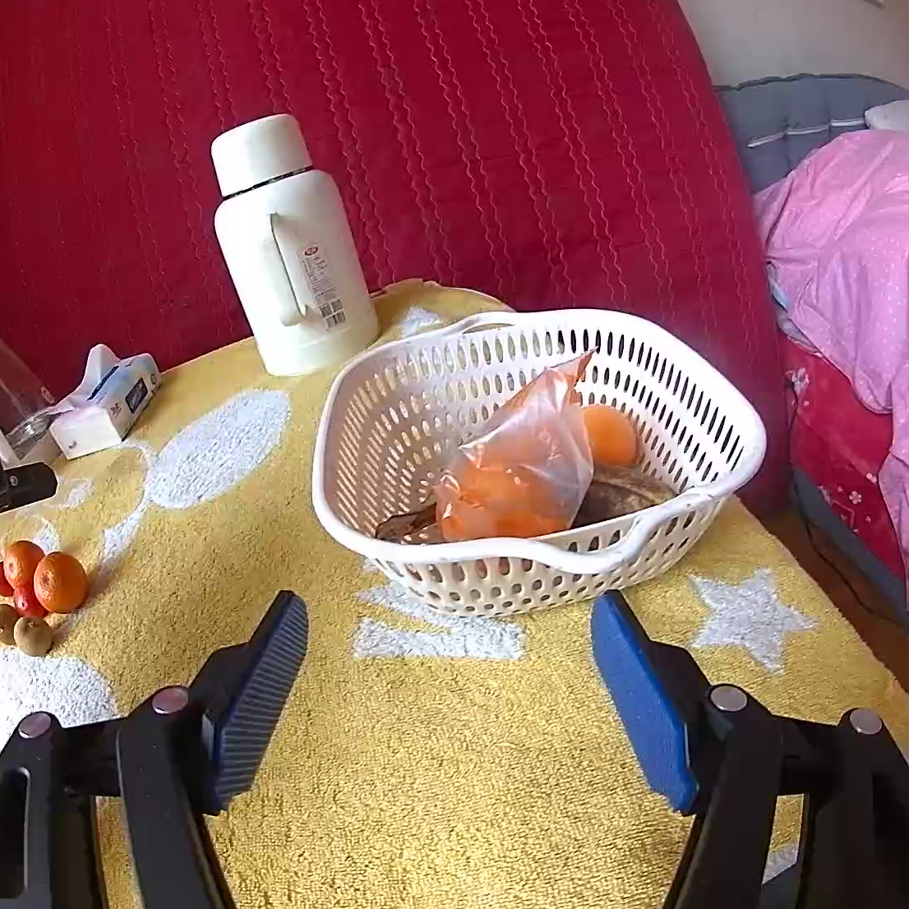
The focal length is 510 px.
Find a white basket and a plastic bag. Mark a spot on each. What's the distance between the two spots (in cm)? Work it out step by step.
White basket: pixel (416, 397), depth ≈ 27.3 cm
Plastic bag: pixel (521, 478), depth ≈ 17.3 cm
Gap across the image ≈ 6.0 cm
Depth gap = 27.3 − 17.3 = 10.0 cm
Straight-line distance = √(gap across the image² + depth gap²) = √(6.0² + 10.0²) = 11.7 cm
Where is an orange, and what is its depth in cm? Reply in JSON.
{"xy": [60, 579], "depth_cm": 24.5}
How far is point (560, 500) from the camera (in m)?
0.169
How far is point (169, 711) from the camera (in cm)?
6.9
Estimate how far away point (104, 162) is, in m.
0.669
